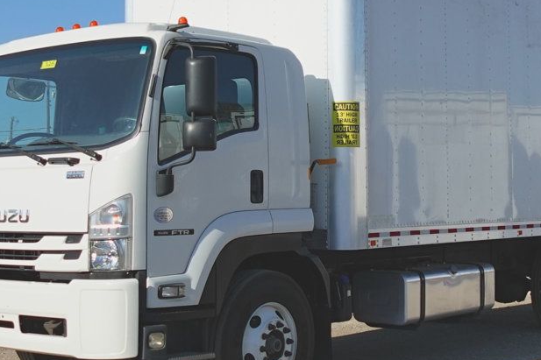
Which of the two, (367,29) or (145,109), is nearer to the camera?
(145,109)

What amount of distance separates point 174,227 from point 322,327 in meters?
1.85

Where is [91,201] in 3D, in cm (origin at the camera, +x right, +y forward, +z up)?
(-116, 602, -14)

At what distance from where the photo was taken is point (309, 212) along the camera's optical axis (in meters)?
7.30

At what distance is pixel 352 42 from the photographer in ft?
24.7

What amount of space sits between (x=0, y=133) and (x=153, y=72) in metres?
1.36

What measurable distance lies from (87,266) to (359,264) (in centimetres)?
293

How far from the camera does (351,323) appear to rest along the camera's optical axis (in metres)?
11.8

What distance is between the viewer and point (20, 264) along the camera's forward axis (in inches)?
249

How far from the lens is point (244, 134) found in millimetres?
6826

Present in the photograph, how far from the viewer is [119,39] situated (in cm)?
646

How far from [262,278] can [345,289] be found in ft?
3.98

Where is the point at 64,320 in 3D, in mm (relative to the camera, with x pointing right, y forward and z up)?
(-1343, 6084, -914)

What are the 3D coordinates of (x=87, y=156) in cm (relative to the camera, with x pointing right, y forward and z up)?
(-121, 612, 16)

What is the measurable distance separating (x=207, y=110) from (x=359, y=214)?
2049mm

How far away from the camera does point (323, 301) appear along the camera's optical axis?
7.45 meters

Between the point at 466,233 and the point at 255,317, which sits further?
the point at 466,233

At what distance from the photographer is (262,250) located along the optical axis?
22.6 ft

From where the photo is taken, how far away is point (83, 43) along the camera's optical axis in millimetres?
6662

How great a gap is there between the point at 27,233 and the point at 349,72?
2.88 meters

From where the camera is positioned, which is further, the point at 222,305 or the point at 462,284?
the point at 462,284
